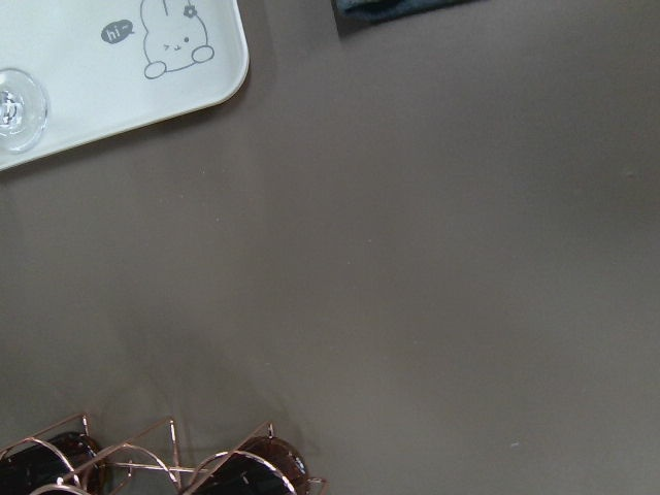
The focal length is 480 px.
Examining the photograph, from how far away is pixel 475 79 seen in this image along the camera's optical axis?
1.089ft

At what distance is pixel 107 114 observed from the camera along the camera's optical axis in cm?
38.8

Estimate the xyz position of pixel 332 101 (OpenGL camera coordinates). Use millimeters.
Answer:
(1, 107, -353)

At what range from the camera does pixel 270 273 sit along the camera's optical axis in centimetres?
37.5

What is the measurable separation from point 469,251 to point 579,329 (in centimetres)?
9.2

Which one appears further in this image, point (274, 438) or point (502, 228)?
point (274, 438)

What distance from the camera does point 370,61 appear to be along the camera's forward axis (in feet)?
1.132

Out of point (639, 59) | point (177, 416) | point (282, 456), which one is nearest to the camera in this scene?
point (639, 59)

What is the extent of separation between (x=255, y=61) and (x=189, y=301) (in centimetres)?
19.7

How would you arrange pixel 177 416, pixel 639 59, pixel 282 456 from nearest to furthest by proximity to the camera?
pixel 639 59 → pixel 282 456 → pixel 177 416

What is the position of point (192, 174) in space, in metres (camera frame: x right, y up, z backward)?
(-0.111, 0.057, -0.381)

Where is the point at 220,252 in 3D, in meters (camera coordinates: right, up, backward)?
(-0.089, -0.005, -0.382)

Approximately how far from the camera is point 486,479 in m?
0.354

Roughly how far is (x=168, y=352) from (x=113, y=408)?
0.076 meters

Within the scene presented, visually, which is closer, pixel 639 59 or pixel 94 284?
pixel 639 59

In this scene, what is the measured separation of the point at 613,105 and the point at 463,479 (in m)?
0.285

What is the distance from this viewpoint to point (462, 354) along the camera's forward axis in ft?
1.149

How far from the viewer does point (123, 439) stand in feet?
1.362

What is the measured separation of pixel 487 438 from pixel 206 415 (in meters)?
0.223

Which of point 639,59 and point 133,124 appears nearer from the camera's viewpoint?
point 639,59

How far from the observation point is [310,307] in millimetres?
371

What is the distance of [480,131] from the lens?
0.334m

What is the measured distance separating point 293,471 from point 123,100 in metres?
0.322
